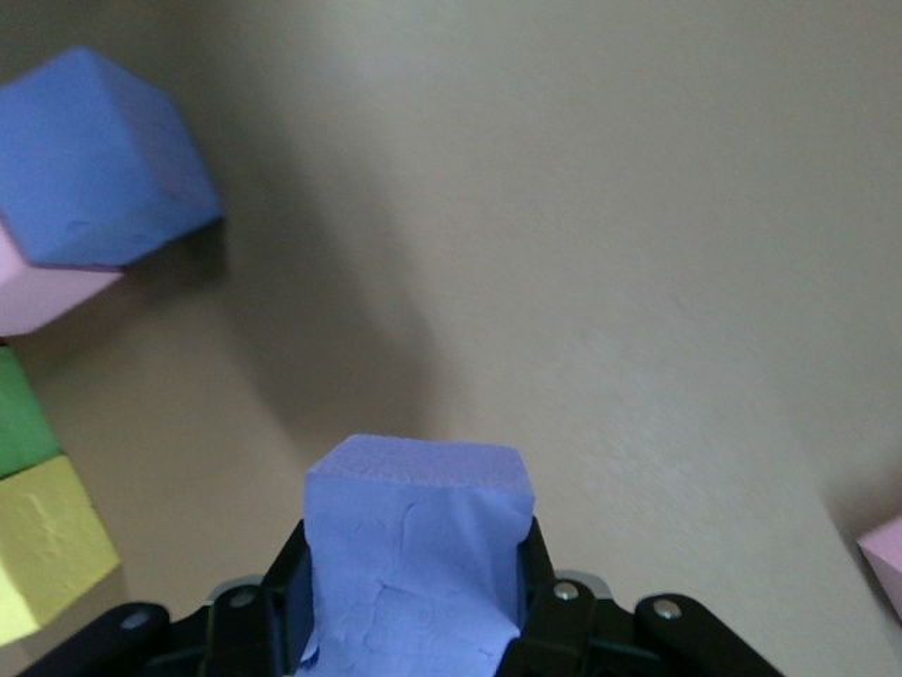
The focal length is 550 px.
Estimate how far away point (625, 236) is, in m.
0.255
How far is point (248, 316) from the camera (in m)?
0.263
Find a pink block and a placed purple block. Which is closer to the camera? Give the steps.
Pink block: pixel (35, 292), depth ≈ 22.9 cm
Placed purple block: pixel (415, 525), depth ≈ 13.2 cm
Comparison: 13.2 < 22.9
Answer: placed purple block
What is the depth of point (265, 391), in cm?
26.6
